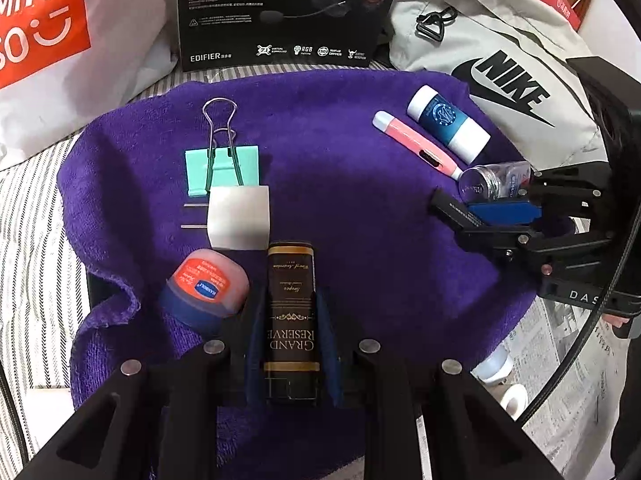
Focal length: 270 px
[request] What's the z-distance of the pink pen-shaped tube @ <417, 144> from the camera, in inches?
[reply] 7.4 inches.
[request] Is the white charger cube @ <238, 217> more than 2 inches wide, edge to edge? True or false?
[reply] False.
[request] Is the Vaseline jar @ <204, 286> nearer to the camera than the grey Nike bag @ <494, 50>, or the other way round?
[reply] The Vaseline jar.
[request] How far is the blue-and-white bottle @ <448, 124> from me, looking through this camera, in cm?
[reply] 18.8 centimetres.
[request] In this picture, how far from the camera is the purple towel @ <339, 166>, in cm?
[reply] 17.6 centimetres.
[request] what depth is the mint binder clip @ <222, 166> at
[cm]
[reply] 14.4 centimetres.
